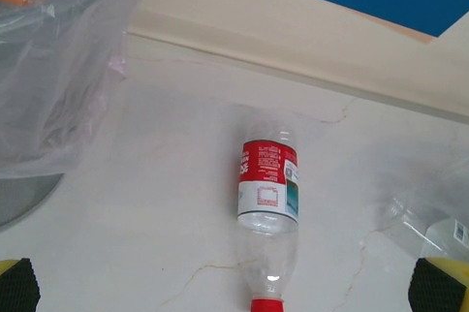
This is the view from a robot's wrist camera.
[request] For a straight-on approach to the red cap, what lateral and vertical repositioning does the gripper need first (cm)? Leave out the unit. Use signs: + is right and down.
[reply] 4.6, 23.2
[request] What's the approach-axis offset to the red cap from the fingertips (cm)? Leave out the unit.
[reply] 18.2
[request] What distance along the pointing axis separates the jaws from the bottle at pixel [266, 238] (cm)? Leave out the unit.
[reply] 27.9
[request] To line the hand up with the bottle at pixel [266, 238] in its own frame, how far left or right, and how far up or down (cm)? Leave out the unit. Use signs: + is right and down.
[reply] 5.7, 22.7
